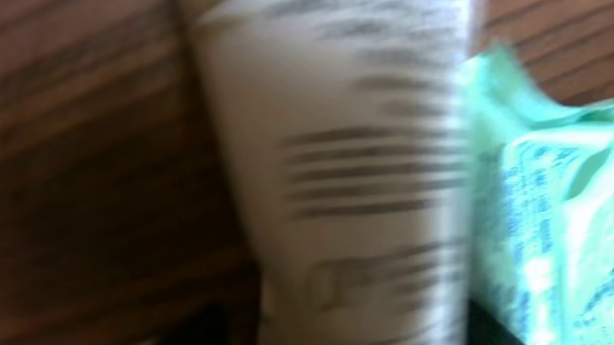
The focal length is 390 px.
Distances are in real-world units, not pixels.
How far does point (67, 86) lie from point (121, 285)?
48 mm

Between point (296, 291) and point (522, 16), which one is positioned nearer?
point (296, 291)

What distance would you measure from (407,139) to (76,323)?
0.092m

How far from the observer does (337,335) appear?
6.6cm

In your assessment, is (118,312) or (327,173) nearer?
(327,173)

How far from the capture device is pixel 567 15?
0.327ft

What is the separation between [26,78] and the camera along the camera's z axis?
0.296 feet

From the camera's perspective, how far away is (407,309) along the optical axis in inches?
2.52

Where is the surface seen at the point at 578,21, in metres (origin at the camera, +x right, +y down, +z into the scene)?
(0.072, -0.040, 0.100)

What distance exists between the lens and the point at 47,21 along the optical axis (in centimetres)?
8.9

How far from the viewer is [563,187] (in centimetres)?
7.2

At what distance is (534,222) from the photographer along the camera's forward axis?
71mm

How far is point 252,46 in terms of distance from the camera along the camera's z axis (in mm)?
72

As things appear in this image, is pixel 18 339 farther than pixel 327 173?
Yes

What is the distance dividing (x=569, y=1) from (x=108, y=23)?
0.374 feet

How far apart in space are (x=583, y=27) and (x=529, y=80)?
20mm

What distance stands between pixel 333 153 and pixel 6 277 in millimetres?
86

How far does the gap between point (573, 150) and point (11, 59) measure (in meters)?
0.117

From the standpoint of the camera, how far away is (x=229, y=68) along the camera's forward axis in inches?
2.98

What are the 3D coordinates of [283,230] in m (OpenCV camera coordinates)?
(-0.004, 0.010, 0.071)

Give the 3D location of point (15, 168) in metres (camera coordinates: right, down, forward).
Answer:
(-0.066, -0.001, 0.093)
